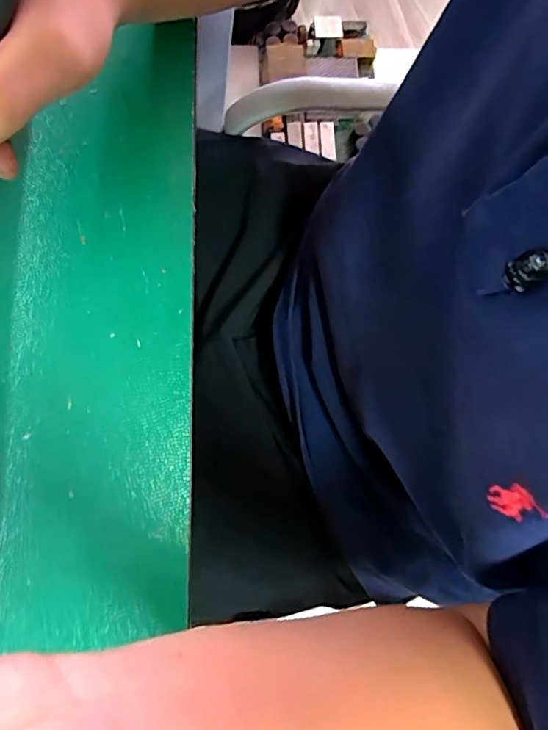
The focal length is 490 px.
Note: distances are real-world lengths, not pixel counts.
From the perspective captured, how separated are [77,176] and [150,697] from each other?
21.8 centimetres

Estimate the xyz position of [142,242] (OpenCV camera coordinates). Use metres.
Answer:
(-0.068, -0.063, 0.234)

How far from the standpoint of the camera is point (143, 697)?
0.123m

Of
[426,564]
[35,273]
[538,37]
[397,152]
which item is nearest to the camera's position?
[538,37]

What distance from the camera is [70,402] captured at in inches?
8.63

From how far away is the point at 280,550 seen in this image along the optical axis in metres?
0.439

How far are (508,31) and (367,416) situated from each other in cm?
21.6

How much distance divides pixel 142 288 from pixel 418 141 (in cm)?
16.6

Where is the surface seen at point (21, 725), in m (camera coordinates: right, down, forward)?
(-0.053, 0.072, 0.102)

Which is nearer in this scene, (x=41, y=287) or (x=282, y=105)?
(x=41, y=287)

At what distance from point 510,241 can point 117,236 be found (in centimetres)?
17.5

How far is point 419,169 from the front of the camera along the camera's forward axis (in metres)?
0.264

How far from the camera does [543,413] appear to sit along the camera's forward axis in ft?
0.679

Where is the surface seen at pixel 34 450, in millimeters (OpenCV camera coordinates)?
(-111, 38, 215)

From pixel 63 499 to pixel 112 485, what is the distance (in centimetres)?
2.2

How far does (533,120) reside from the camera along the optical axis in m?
0.197

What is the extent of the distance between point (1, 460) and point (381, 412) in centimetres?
21.3

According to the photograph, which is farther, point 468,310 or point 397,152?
point 397,152

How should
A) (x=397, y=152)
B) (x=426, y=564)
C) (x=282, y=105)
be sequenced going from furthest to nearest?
(x=282, y=105) > (x=426, y=564) > (x=397, y=152)

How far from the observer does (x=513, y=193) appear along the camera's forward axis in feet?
0.683

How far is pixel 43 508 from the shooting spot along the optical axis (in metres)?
0.214

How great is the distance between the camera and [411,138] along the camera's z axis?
0.880 ft
